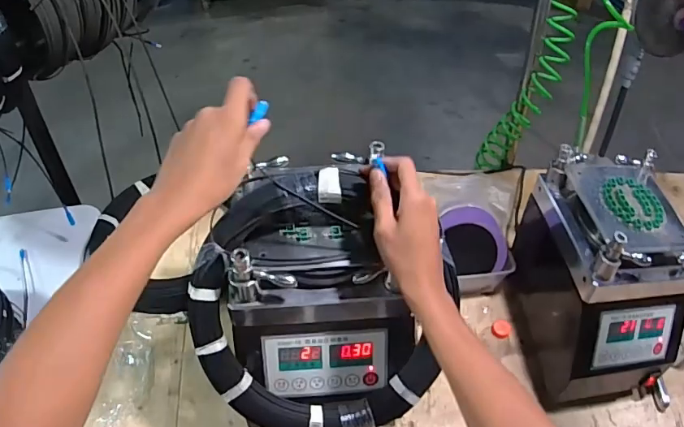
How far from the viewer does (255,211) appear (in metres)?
0.53

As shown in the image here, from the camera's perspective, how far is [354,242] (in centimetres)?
56.0

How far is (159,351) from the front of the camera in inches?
29.31

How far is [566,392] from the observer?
686mm

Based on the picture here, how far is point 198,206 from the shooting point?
0.40 metres

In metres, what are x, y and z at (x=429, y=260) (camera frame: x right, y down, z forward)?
(0.086, 0.044, 0.487)

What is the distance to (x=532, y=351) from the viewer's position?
76.4cm

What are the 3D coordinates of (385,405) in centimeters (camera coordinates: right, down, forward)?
(5.6, 22.5, 55.9)

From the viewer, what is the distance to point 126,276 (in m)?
0.34

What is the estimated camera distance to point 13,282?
0.85 metres

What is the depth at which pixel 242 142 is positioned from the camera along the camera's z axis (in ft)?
1.50
